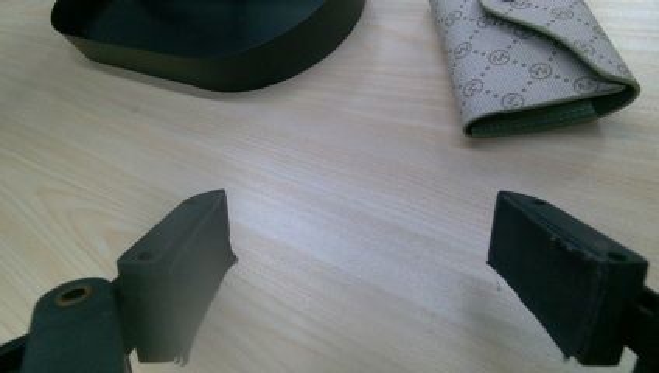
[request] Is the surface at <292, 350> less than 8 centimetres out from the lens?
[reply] No
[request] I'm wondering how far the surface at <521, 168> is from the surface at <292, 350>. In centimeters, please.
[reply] About 12.1 centimetres
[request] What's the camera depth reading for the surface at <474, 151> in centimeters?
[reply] About 15.3 centimetres
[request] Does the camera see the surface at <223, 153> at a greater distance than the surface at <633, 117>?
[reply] Yes
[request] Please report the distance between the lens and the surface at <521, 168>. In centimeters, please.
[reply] About 14.4 centimetres
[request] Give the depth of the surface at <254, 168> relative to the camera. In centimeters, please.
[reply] About 18.3 centimetres
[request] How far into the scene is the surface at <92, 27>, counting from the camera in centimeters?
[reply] About 32.4 centimetres
